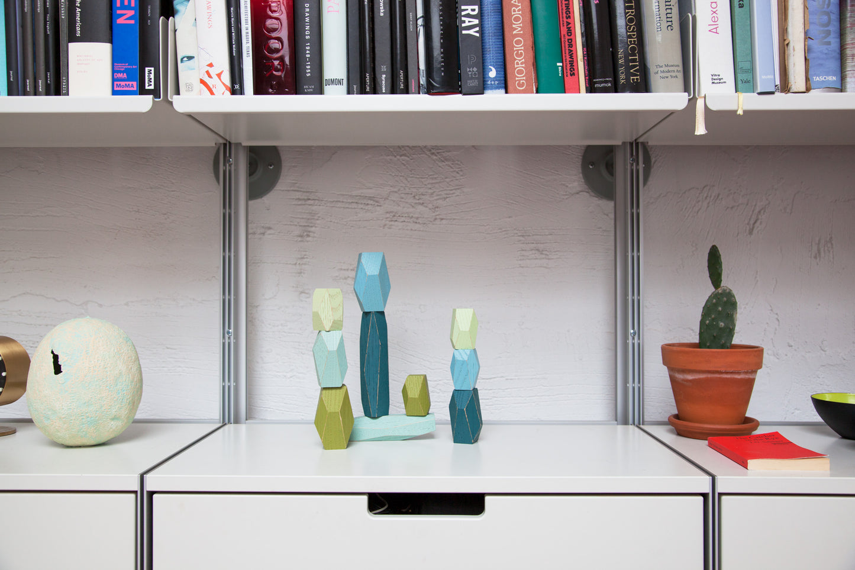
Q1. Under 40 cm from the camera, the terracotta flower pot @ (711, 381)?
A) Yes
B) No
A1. B

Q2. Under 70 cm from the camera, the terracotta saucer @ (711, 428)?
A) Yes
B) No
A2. B

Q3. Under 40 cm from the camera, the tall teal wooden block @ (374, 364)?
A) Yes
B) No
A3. B

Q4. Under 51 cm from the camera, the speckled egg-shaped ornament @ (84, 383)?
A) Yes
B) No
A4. B

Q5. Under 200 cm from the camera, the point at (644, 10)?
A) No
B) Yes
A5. B

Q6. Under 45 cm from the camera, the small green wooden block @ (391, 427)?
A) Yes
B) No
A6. B

